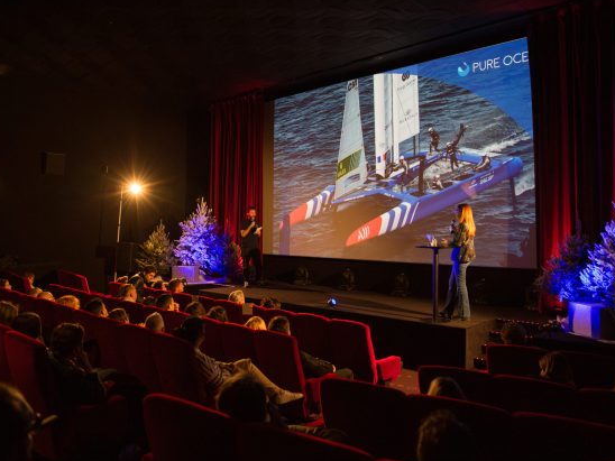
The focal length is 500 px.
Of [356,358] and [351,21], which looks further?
[351,21]

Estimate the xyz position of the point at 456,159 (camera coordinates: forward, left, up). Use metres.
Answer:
(7.50, -2.26, 1.07)

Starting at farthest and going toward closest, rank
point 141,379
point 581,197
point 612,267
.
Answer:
point 581,197, point 612,267, point 141,379

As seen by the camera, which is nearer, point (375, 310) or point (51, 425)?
point (51, 425)

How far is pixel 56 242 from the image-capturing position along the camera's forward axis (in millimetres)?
9911

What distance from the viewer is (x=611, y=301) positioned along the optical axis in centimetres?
523

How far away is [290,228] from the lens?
10.2m

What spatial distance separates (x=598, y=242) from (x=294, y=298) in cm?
421

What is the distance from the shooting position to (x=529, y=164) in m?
6.86

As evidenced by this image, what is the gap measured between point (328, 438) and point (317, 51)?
7.55 m

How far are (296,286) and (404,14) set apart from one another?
5092mm

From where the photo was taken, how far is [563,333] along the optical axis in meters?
5.23

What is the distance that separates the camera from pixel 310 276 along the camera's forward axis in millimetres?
9767

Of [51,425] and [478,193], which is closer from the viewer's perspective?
[51,425]

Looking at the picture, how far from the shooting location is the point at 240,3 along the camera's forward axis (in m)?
6.57

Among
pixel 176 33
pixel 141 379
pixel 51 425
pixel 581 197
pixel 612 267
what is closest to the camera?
pixel 51 425

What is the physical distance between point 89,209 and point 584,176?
29.6 feet

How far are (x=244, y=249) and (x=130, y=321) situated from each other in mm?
5186

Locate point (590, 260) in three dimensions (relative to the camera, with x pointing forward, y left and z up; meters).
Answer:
(5.80, -3.33, -0.36)

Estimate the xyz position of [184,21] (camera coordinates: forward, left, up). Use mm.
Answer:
(7110, 1758, 2988)

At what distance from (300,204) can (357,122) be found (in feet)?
6.78

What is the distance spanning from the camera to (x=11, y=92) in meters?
9.33

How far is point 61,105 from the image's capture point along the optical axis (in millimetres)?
9982
